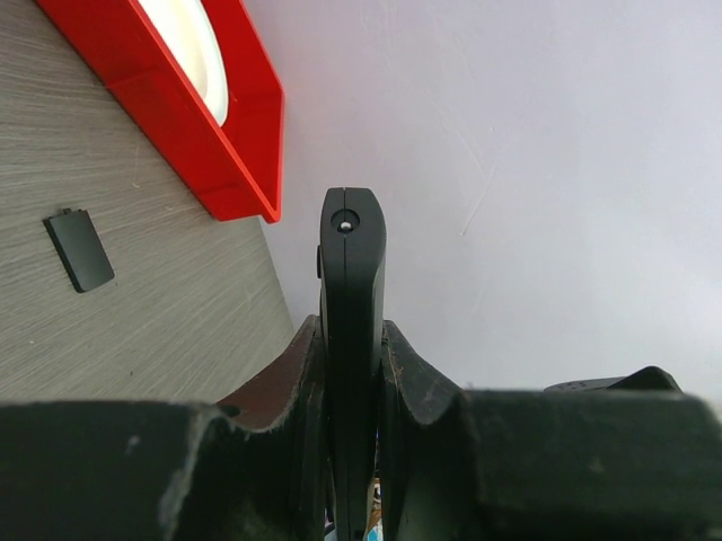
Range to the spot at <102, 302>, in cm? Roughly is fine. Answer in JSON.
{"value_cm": 33}
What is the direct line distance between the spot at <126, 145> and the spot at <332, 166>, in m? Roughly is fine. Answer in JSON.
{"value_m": 0.36}
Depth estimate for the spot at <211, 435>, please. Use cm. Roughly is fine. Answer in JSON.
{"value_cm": 3}
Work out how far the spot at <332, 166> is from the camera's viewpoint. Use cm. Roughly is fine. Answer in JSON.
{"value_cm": 72}
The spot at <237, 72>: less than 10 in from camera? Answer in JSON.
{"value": false}
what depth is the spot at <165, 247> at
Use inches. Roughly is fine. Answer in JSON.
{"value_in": 17}
